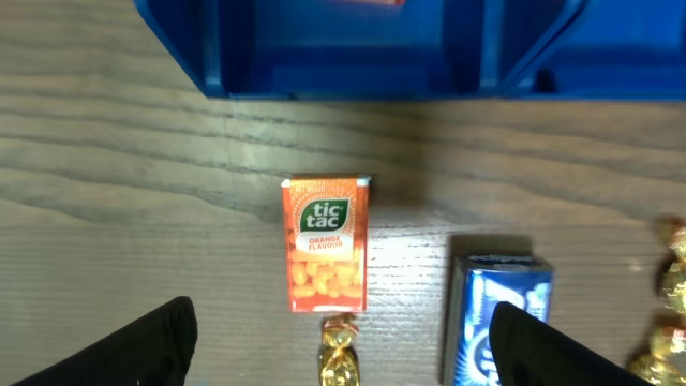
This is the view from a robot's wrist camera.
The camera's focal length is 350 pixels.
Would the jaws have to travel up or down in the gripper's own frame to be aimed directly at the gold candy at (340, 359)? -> Down.
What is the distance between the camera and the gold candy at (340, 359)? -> 171mm.
